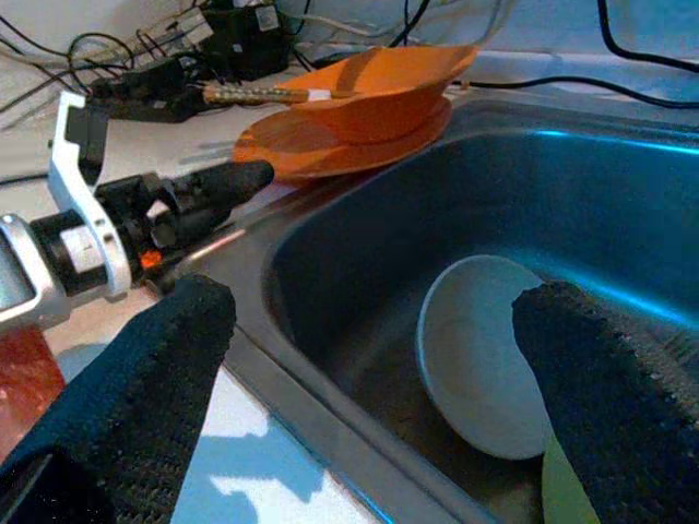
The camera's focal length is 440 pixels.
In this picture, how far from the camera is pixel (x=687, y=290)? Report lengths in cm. 39.4cm
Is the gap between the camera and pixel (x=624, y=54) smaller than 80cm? yep
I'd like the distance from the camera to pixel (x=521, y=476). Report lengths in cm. 32.2cm
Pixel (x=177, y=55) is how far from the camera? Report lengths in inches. 27.8in
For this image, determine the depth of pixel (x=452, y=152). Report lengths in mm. 434mm
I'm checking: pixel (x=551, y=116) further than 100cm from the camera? nope
